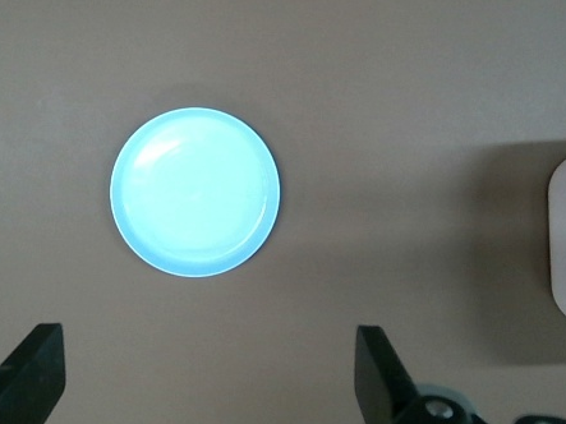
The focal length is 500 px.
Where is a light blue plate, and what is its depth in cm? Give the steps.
Location: (194, 193)
Edge pixels: (110, 192), (280, 192)
Apparent size = 280 - 110 = 170 px
Actual size ≈ 18.7 cm
Distance from the camera = focal length · actual size / apparent size = 500 · 18.7 / 170 = 55.0 cm
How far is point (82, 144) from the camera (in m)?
0.560
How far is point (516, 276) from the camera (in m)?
0.568
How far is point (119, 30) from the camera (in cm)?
56.1
